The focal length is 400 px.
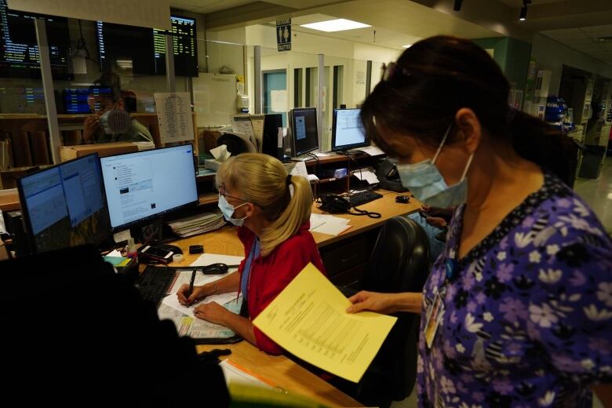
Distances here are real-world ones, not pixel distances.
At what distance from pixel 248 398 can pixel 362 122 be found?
67cm

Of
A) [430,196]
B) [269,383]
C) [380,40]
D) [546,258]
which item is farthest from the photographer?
[380,40]

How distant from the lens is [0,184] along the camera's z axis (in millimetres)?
4148

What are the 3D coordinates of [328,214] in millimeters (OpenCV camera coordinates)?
(164, 78, 2934)

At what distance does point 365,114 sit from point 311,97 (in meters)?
7.70

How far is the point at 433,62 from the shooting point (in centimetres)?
75

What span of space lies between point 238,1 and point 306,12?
1230 millimetres

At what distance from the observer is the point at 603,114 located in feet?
39.7

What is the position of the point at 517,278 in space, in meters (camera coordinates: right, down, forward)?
(0.37, 0.13, 0.69)

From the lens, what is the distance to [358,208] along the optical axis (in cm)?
310

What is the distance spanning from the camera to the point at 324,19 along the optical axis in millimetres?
5988

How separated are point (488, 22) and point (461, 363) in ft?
17.6

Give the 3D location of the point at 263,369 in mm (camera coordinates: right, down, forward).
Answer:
(-128, 494, 1195)

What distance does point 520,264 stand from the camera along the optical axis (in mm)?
692

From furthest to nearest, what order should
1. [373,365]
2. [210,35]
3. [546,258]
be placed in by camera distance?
[210,35] → [373,365] → [546,258]

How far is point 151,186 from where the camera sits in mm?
1988

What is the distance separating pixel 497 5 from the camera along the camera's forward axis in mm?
5113

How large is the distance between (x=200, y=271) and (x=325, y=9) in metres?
3.55

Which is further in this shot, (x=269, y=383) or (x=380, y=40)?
(x=380, y=40)

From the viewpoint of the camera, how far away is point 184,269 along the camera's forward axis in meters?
1.84

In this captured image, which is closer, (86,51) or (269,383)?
(269,383)

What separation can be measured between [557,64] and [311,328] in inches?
343
